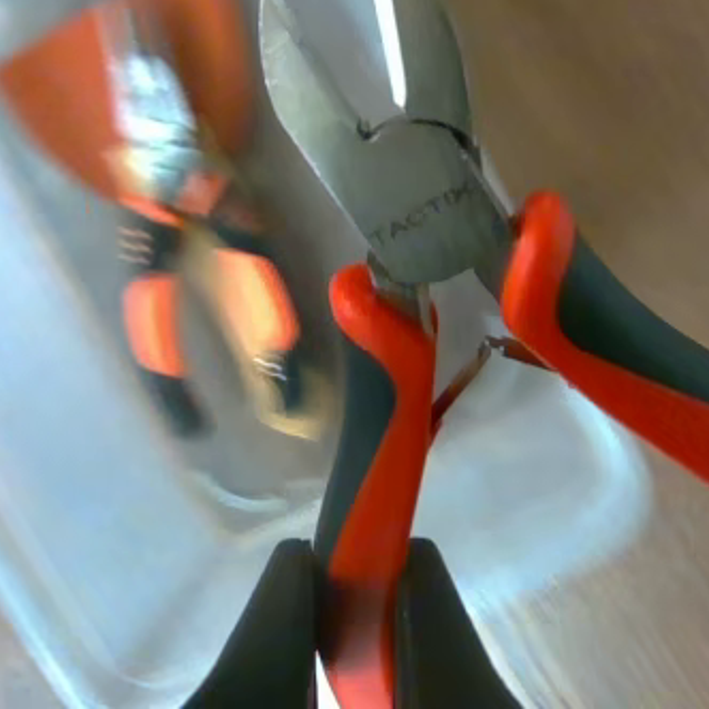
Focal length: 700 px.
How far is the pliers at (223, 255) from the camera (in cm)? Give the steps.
Physical size ≈ 18.8 cm
Edge pixels: (101, 5), (311, 434)
Size in pixels = √((311 − 101)² + (434 − 5)²) = 478 px
Distance from the camera = focal length × physical size / size in pixels = 700 × 18.8 / 478 = 27.5 cm
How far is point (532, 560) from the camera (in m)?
0.279
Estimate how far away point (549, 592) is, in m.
0.280
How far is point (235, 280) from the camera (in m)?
0.257
